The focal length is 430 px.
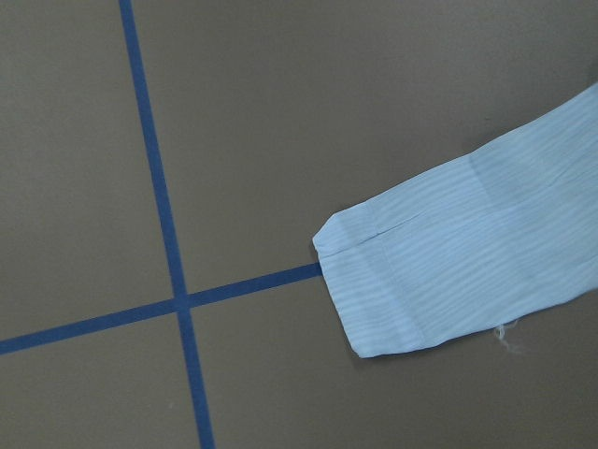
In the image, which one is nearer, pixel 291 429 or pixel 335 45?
pixel 291 429

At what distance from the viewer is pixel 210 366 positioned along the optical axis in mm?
313

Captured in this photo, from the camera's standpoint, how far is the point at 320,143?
0.338 m

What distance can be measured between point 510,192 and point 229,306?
22.6 centimetres

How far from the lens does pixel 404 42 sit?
0.351 meters

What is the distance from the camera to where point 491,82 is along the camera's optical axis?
343 millimetres

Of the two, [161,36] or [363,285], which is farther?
[161,36]

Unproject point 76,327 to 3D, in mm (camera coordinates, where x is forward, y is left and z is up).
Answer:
(320, 164, -74)

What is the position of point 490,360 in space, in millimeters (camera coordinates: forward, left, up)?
(309, -136, -95)

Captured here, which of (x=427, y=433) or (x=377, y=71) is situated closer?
(x=427, y=433)

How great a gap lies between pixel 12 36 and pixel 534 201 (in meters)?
0.439

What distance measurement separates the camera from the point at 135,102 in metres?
0.347

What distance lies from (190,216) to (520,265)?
0.814 ft

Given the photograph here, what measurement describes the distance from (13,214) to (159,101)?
0.142 m

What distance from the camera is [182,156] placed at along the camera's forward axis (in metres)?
0.339

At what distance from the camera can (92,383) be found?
31.3 cm

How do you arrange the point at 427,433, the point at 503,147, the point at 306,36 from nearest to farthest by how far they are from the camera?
1. the point at 427,433
2. the point at 503,147
3. the point at 306,36

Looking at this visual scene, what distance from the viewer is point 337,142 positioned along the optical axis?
33.8 centimetres

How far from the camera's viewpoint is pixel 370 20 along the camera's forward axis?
354 mm

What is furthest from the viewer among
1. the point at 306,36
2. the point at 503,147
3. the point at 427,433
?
the point at 306,36

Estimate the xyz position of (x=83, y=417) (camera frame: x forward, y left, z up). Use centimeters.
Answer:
(30.9, 15.4, -13.6)

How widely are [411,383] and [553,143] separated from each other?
8.32 inches

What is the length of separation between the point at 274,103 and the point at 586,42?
255mm
